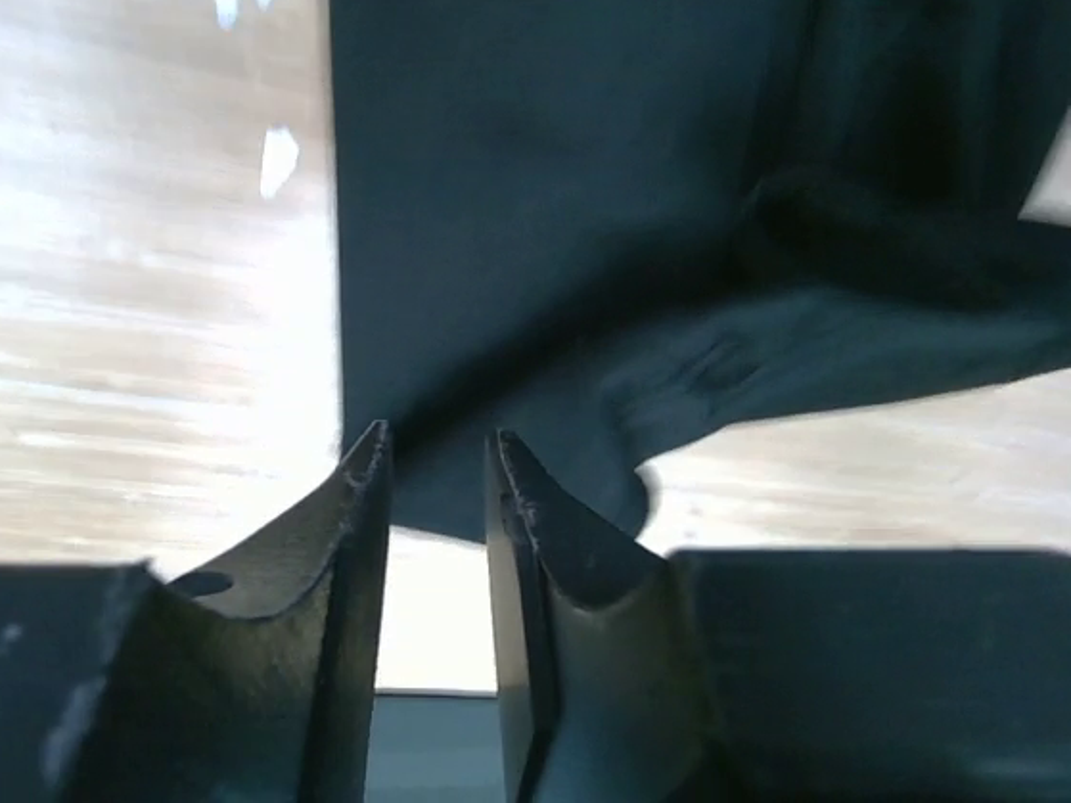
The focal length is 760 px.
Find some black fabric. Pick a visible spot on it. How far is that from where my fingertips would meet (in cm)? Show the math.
Where the fingertips would meet: pixel (442, 439), depth ≈ 14.9 cm
Black fabric: pixel (694, 150), depth ≈ 22.0 cm
Ahead = object depth - fingertip depth = 22.0 - 14.9 = 7.1 cm
Right of the fingertips ≈ 7.2 cm
Down from the fingertips ≈ -7.6 cm
Straight-line distance = √(ahead² + right² + down²) = √(7.1² + 7.2² + (-7.6)²) = 12.6 cm
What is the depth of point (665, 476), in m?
0.29
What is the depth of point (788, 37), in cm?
20.7
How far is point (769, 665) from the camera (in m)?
0.03
